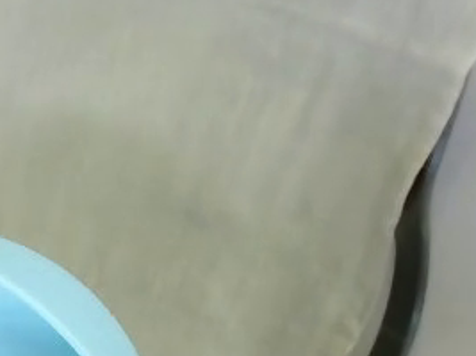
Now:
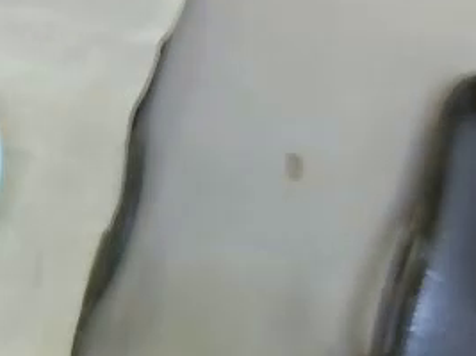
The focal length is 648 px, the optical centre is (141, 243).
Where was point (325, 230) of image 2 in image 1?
out of view
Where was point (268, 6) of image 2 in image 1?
out of view
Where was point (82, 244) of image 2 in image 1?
out of view
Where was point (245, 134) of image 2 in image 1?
out of view
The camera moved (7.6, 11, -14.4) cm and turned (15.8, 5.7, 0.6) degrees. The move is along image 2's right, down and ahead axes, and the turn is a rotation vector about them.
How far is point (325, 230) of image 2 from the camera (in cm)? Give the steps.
In image 1: out of view, so can't triangulate
Estimated depth ≈ 37.3 cm
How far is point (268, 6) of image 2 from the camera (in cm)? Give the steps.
In image 1: out of view, so can't triangulate
Estimated depth ≈ 37.0 cm
